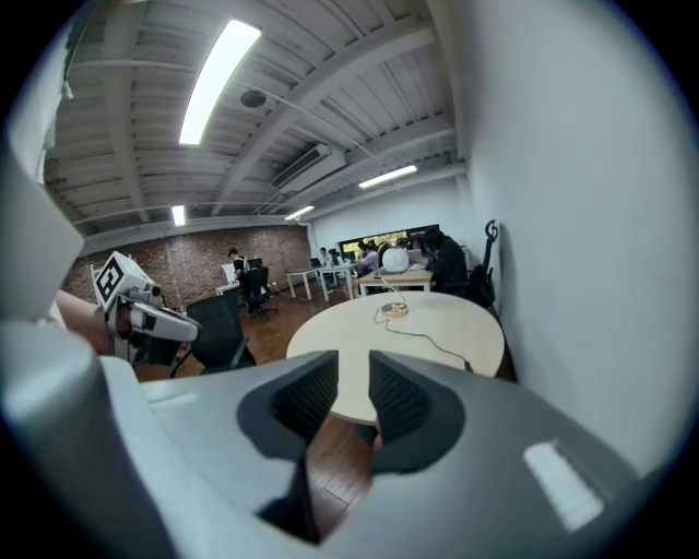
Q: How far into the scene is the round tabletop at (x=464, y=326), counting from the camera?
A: 60 cm.
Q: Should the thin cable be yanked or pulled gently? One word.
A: Gently
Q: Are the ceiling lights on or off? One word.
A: On
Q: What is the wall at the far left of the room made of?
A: Reddish-brown brick
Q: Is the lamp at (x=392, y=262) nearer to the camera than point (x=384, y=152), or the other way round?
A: The lamp at (x=392, y=262).
